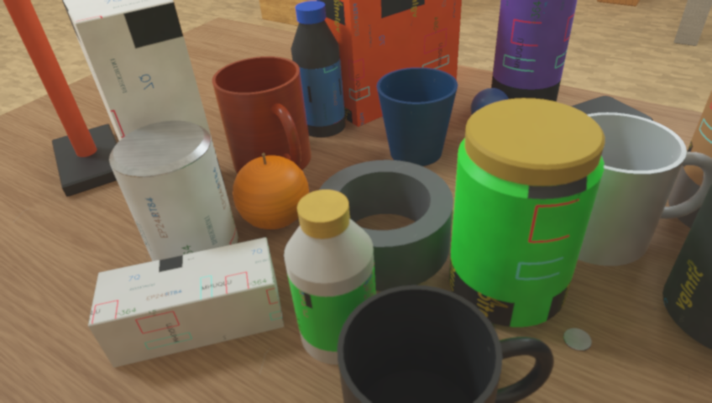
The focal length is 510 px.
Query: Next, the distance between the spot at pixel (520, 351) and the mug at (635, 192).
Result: 0.166 m.
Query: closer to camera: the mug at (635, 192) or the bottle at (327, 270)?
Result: The bottle.
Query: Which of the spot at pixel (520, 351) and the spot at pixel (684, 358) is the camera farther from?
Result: The spot at pixel (684, 358).
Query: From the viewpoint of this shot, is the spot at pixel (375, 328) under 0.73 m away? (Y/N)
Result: Y.
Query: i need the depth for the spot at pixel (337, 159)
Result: 0.549 m.
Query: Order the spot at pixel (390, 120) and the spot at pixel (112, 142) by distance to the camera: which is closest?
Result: The spot at pixel (390, 120).
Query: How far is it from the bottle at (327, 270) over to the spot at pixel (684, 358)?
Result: 0.246 m.
